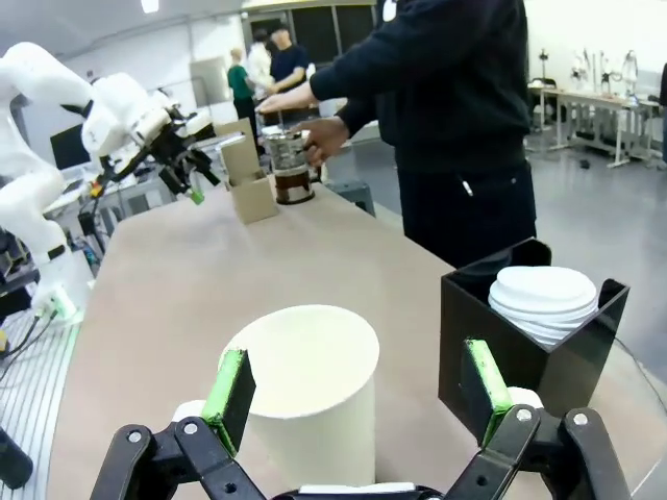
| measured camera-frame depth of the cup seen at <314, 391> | 24 centimeters |
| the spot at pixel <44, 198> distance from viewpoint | 76 centimeters |
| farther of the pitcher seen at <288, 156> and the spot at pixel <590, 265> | The spot at pixel <590, 265> |
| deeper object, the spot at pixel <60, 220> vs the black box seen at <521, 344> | The spot at pixel <60, 220> |
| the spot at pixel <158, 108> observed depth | 66 centimeters |
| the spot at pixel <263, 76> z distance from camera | 404 centimeters |
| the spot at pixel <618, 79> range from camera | 331 centimeters |
